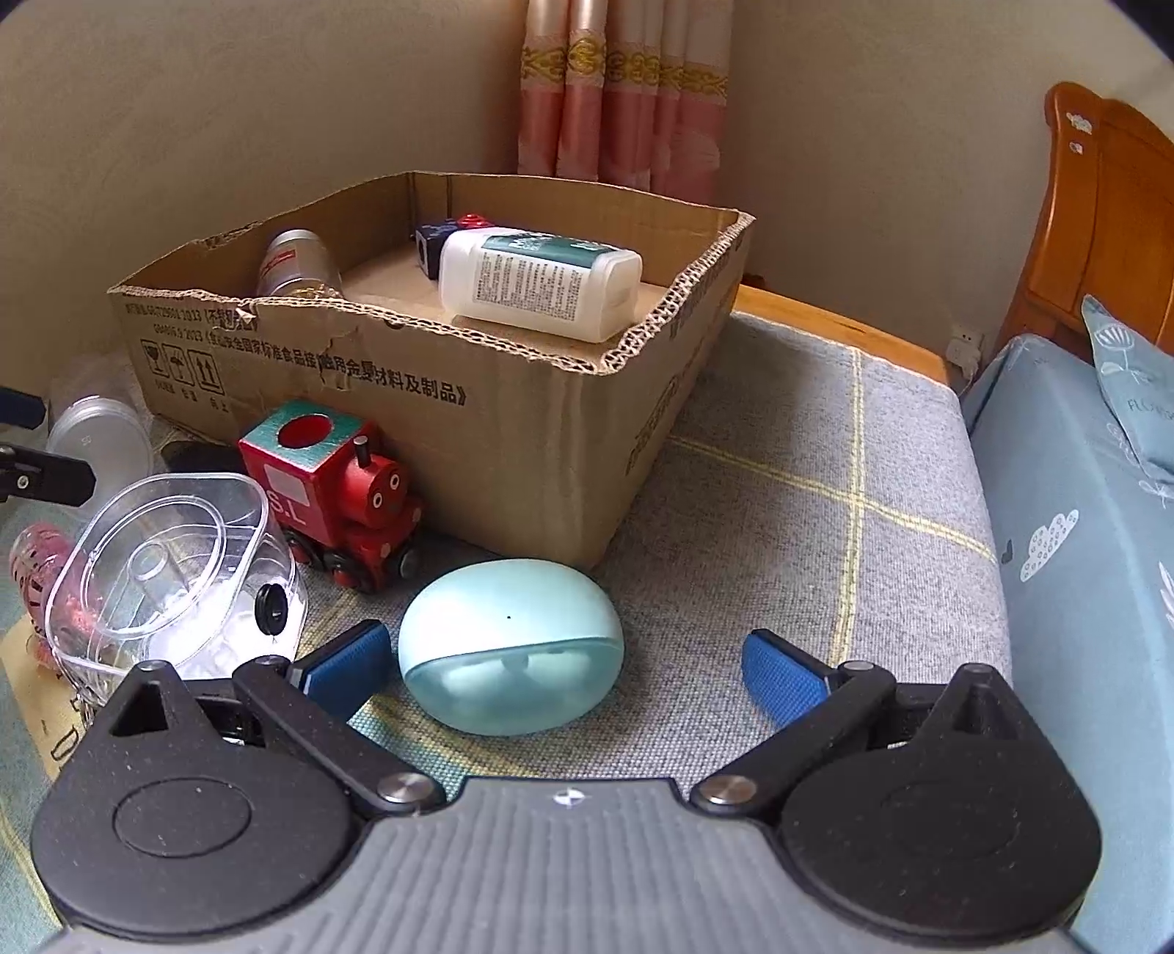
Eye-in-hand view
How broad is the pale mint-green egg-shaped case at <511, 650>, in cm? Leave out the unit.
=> 5.2
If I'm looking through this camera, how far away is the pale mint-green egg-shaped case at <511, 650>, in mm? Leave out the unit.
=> 113
